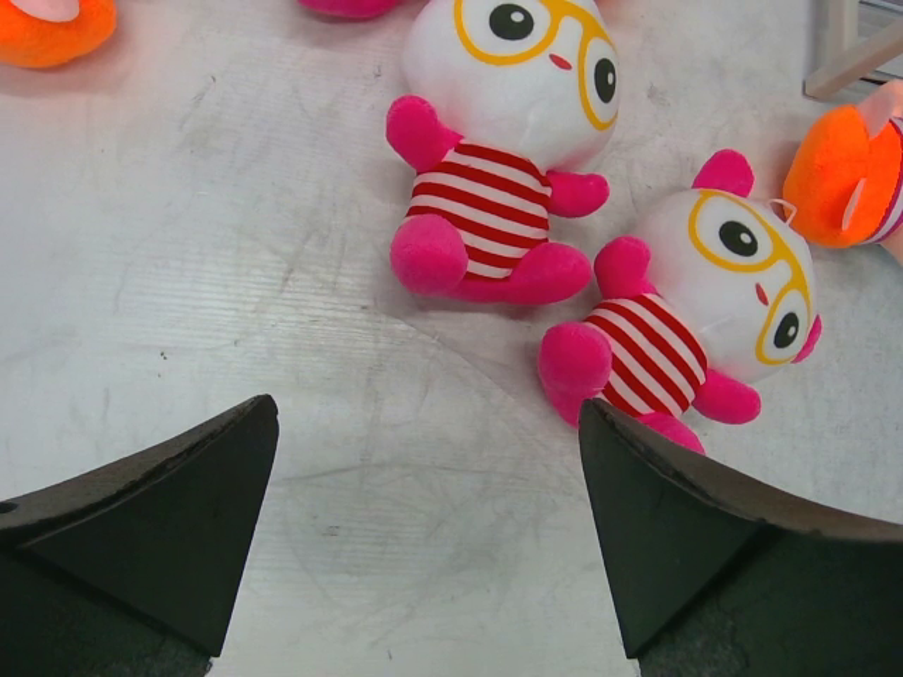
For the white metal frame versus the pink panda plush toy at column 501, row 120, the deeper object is the white metal frame.
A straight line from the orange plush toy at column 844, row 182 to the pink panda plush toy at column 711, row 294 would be 134 millimetres long.
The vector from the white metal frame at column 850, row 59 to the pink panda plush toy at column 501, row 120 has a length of 282 millimetres.
